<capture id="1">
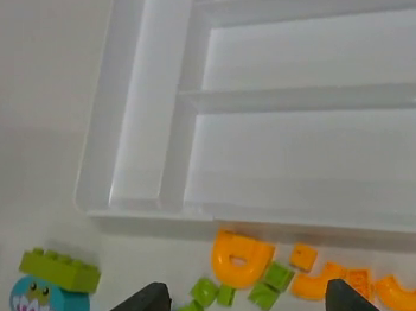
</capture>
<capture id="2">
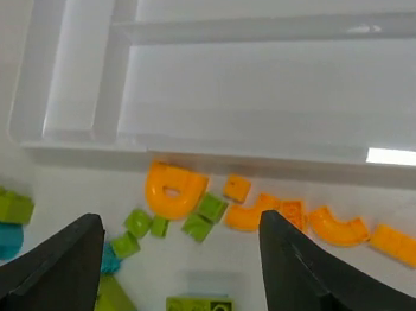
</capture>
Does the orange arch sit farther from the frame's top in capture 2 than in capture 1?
no
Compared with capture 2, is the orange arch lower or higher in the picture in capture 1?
lower
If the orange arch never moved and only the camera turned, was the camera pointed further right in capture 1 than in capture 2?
no
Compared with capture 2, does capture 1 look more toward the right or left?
left
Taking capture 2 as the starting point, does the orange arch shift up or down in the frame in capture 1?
down
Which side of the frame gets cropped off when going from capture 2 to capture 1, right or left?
right
